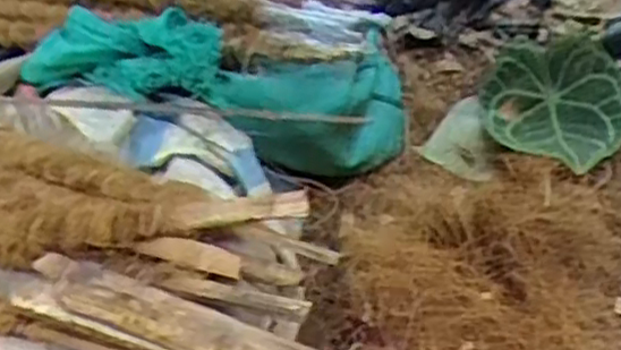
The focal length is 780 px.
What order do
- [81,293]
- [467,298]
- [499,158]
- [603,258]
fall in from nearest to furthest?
[81,293] < [467,298] < [603,258] < [499,158]

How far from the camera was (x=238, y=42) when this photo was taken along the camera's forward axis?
81.6cm

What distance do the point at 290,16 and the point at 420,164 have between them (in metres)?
0.247

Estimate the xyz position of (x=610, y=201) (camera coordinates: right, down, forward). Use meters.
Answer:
(0.328, 0.028, 0.856)

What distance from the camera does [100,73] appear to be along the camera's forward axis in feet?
2.509

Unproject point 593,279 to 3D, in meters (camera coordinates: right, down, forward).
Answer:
(0.290, 0.107, 0.803)

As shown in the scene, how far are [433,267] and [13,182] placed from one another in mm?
404

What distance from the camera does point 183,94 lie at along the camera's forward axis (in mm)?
756

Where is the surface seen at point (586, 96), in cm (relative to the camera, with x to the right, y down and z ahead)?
(34.1, -9.7, 96.7)

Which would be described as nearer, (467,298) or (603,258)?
(467,298)

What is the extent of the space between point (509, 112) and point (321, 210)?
0.294m

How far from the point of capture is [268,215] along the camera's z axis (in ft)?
2.146

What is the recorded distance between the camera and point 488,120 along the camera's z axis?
3.249ft

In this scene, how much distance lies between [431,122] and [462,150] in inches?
2.12

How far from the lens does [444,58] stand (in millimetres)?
1161

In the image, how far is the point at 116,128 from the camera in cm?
74.5

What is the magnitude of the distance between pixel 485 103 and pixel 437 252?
303 mm

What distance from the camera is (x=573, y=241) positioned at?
0.817 m

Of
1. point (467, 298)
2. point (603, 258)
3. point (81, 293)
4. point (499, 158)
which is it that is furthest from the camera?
point (499, 158)

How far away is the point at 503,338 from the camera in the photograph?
2.348 feet

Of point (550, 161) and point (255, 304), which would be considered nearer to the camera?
point (255, 304)

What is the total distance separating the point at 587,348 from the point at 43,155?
534 millimetres

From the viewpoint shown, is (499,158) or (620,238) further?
(499,158)
